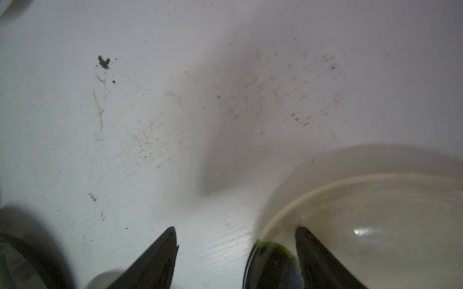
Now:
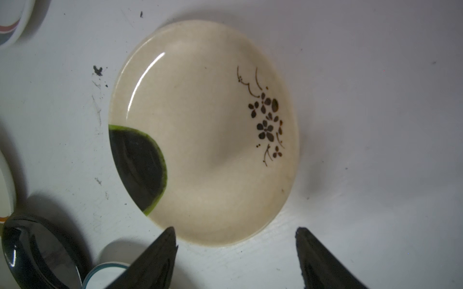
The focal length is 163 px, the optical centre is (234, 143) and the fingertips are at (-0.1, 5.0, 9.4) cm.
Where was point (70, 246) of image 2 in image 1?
[45, 271]
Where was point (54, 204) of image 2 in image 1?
[32, 220]
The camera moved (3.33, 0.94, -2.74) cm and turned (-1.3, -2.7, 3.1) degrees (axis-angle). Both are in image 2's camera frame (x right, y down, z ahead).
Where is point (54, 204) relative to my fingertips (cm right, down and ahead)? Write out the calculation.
In image 1: (32, 220)
Lens distortion: small
With the camera's turn undone = (32, 220) rotated by (1.3, 2.7, -3.1) degrees = (56, 221)
Shift in y = 221 - 204 = 17 px
Pixels from centre = 221 - 143 = 78 px
Depth = (focal length × move down - pixels from centre × move ahead) / shift = (163 × 0.94 - 78 × (-2.74)) / 17 = (153.22 - (-213.72)) / 17 = 366.94 / 17 = 21.6 cm
Right of the camera ≈ -24.1 cm
Down from the camera ≈ 7.6 cm
From the fingertips = (right, down, depth) - fingertips = (-24.1, 7.6, 21.6) - (-0.1, 5.0, 9.4) = (-24.0, 2.6, 12.2) cm
Would closing now pinch that exact spot? no
